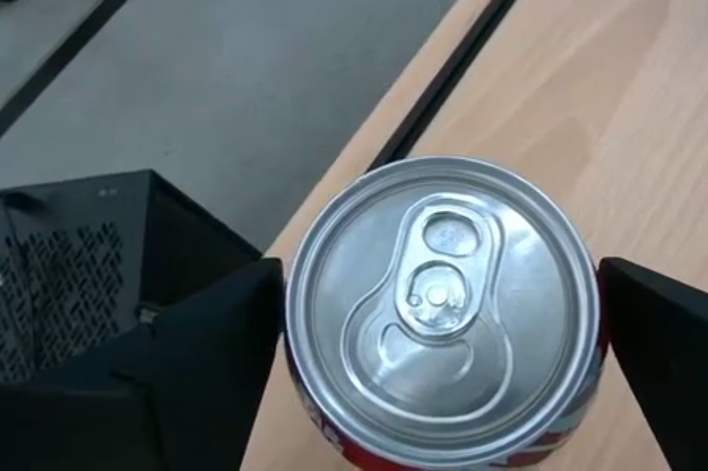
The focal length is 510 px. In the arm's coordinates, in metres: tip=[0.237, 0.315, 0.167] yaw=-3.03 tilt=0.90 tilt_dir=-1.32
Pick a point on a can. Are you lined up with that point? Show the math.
Can: at (443, 347)
Where the gripper would land, going straight down: (441, 281)
Gap right in the picture ≈ 0.002 m
Gap up in the picture ≈ -0.019 m
Picture right, in the arm's axes = (cos(yaw), sin(yaw)) = (cos(-3.03), sin(-3.03)) = (-0.994, -0.111)
Picture up, in the arm's axes = (-sin(yaw), cos(yaw)) = (0.111, -0.994)
Move = gap right × picture right + gap up × picture up = 0.002 × (-0.994, -0.111) + (-0.019) × (0.111, -0.994) = (-0.004, 0.019) m
Target = tip + move = (0.237, 0.315) + (-0.004, 0.019) = (0.233, 0.334) m
Distance to move = √((-0.004)² + 0.019²) = 0.019 m
Lined up (within 0.02 m)? 0.019 < 0.02, so yes
